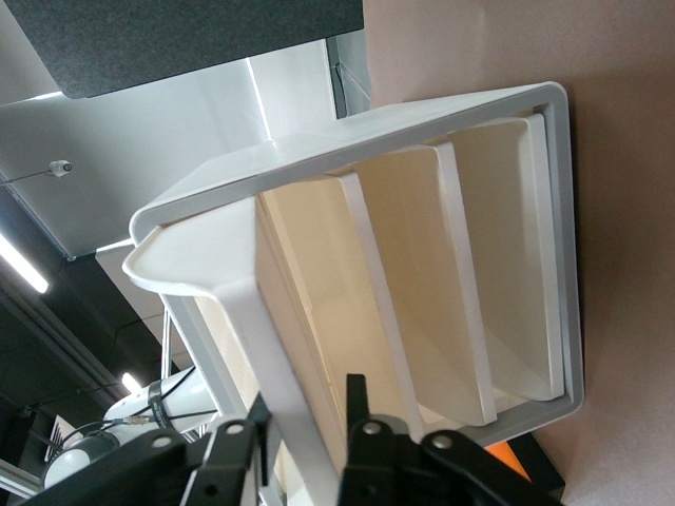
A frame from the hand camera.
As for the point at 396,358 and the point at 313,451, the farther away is the point at 396,358.
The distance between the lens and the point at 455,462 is 0.102 metres.
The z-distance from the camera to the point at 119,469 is 0.097 metres.
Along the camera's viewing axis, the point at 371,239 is 0.282 metres out.
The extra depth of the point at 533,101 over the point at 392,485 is 0.175 metres.
